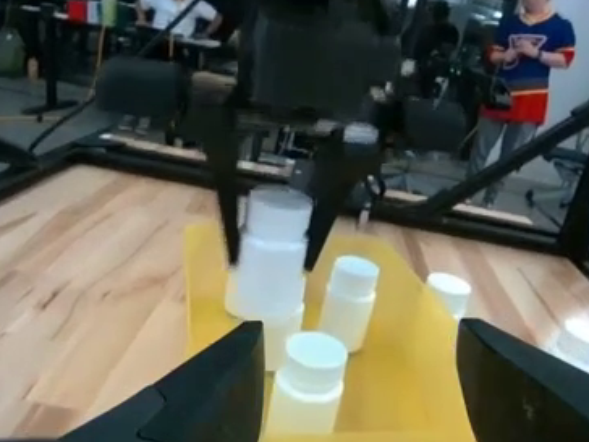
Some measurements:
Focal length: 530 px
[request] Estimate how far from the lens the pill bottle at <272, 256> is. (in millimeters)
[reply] 287 millimeters or so.
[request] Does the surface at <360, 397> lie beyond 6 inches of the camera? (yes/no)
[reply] yes
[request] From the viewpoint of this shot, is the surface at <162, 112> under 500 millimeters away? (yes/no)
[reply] yes
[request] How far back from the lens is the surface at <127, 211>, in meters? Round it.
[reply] The surface at <127, 211> sits about 0.62 meters away.
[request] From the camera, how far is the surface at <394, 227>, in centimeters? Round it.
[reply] It's about 73 centimeters away.
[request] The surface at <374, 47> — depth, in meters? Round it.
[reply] The surface at <374, 47> sits about 0.21 meters away.
